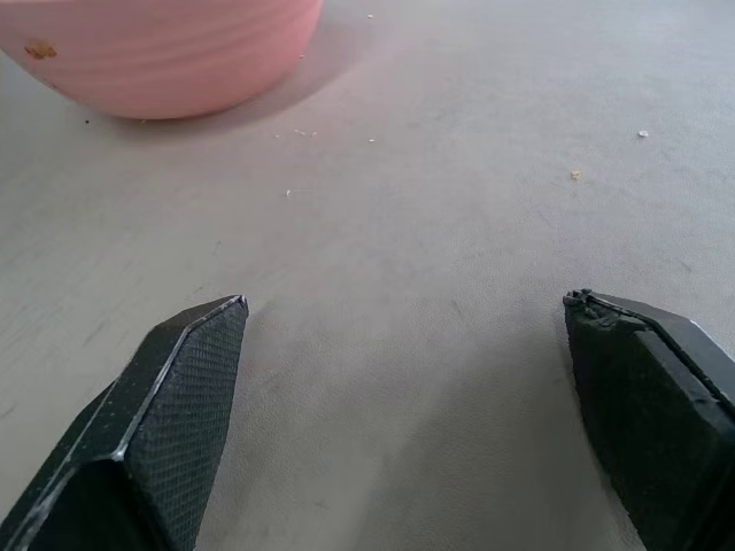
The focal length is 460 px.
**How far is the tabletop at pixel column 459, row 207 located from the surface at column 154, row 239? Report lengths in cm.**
~9.0 centimeters

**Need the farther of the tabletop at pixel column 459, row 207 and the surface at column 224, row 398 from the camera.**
The tabletop at pixel column 459, row 207

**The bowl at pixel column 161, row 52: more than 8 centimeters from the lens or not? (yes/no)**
Yes

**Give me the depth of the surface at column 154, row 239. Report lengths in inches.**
~5.3 inches

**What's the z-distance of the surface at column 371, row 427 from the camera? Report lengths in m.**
~0.094 meters

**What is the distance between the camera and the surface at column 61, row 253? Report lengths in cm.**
~13.6 centimeters

